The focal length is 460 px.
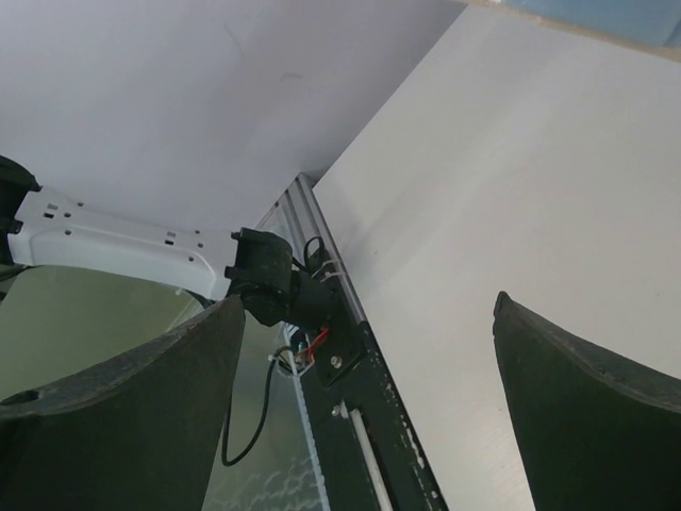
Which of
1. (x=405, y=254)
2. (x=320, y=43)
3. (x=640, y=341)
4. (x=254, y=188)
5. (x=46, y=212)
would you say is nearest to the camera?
(x=640, y=341)

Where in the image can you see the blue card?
[619,15]

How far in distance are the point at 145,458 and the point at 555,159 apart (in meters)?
0.43

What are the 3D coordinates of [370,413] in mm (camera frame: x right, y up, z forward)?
(32, -162, 468)

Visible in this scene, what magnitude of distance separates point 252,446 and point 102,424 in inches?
21.78

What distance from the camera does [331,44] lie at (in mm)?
693

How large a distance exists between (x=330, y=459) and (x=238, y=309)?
1.283ft

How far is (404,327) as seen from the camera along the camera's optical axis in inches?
19.03

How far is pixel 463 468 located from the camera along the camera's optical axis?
0.37 m

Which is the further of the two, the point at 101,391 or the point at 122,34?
the point at 122,34

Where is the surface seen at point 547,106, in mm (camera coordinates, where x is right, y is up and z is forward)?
(213, 153, 457)

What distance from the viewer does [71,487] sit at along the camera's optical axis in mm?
66

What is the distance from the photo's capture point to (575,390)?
8.6cm

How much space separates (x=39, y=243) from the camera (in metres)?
0.42

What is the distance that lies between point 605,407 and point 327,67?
2.344 ft

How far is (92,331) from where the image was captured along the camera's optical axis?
0.91 m

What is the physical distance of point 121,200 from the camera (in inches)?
30.47

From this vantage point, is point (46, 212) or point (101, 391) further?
point (46, 212)
